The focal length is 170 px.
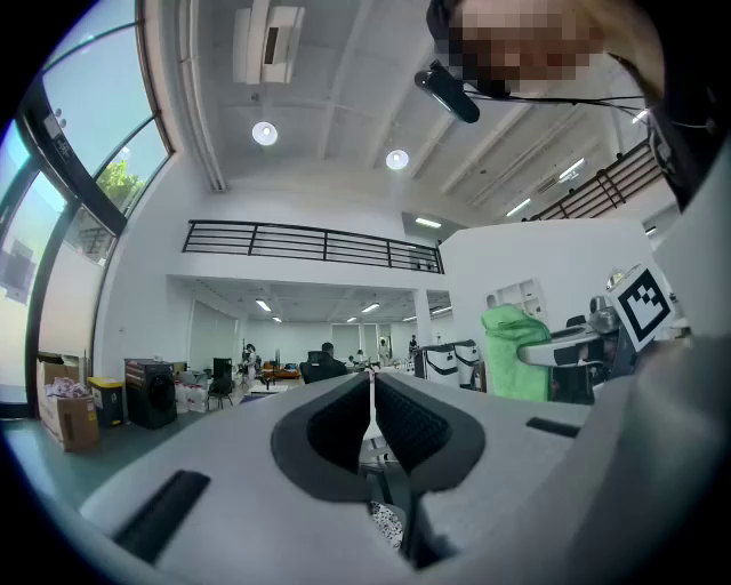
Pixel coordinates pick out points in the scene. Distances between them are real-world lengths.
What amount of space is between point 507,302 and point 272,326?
7.11 m

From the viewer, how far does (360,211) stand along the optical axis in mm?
4017

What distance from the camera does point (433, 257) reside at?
4.45 metres

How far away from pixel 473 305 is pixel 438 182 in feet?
13.95

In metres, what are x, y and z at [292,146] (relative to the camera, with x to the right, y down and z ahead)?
(-1.856, -3.543, 3.321)

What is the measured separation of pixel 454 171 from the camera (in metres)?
4.49

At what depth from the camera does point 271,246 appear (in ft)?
9.89

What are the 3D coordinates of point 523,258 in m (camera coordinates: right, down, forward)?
(2.511, -0.509, 2.208)

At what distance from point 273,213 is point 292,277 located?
165.5 cm

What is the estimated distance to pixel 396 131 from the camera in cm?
338.1

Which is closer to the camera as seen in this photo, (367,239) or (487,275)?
(487,275)

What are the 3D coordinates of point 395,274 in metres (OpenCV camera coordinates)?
(0.575, -0.323, 3.563)

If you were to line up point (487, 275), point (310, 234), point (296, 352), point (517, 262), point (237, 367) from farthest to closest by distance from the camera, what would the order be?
point (296, 352), point (237, 367), point (310, 234), point (487, 275), point (517, 262)

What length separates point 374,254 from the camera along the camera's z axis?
377.4cm

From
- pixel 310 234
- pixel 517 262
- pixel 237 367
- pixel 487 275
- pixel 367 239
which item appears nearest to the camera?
pixel 517 262

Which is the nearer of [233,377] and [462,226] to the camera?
[233,377]

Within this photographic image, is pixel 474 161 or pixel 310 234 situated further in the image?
pixel 474 161

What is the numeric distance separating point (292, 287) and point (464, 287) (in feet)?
12.01

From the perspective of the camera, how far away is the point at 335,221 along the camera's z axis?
3.71m

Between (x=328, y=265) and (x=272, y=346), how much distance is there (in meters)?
4.73

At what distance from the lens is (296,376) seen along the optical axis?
18.934 feet

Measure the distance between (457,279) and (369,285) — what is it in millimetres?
2031

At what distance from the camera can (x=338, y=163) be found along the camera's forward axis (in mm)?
4059
